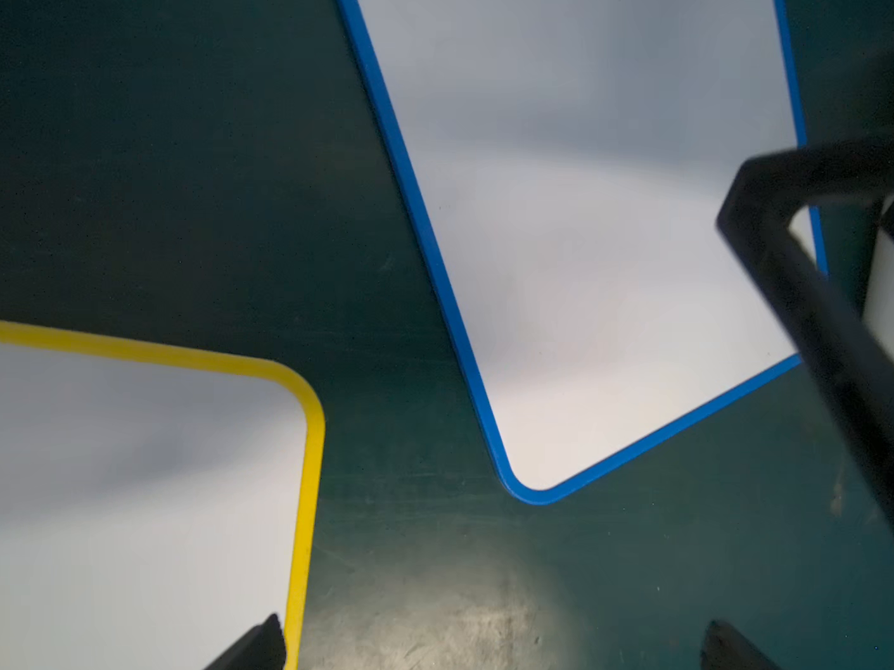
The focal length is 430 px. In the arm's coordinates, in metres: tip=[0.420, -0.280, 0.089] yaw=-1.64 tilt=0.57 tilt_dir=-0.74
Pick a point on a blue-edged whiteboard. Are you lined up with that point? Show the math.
Blue-edged whiteboard: pixel (579, 102)
Spot straight below the gripper: (421, 520)
Gap right in the image ≈ 0.065 m
Gap up in the image ≈ 0.154 m
Image right, in the arm's axes = (cos(yaw), sin(yaw)) = (cos(-1.64), sin(-1.64)) = (-0.069, -0.998)
Image up, in the arm's axes = (-sin(yaw), cos(yaw)) = (0.998, -0.069)
Move = gap right * image right + gap up * image up = 0.065 * (-0.069, -0.998) + 0.154 * (0.998, -0.069) = (0.149, -0.075) m
Goal = tip + move = (0.420, -0.280) + (0.149, -0.075) = (0.569, -0.355) m
Length of the move = sqrt(0.149^2 + (-0.075)^2) = 0.167 m
Lined up (within 0.02 m)? 0.167 >= 0.02, so no
